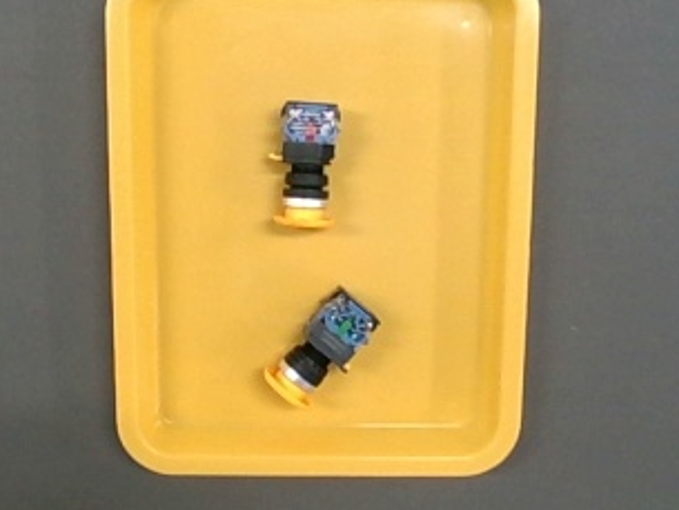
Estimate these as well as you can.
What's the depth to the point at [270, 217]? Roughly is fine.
0.57 m.
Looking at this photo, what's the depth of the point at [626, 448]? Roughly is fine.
0.61 m.
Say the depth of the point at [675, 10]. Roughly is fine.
0.57 m.
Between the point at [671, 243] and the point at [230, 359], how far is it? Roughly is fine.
0.30 m.
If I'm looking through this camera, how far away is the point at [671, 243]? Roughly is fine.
0.59 m.
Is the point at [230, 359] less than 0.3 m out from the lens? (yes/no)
No.
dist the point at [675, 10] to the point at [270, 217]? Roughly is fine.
0.29 m.
